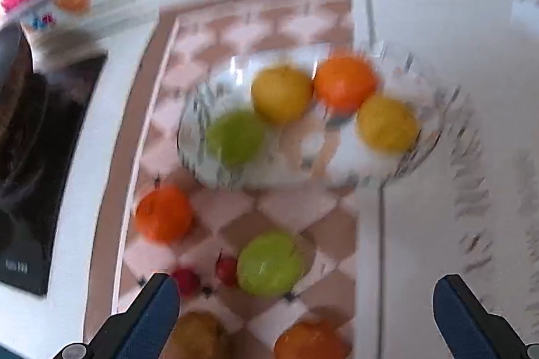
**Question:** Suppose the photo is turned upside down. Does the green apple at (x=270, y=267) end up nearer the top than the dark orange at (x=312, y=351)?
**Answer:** No

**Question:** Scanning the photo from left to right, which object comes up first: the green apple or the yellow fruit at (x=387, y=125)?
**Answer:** The green apple

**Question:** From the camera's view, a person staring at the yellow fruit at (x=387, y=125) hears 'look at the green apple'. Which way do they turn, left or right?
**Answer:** Left

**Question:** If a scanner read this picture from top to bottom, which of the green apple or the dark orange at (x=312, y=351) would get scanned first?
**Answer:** The green apple

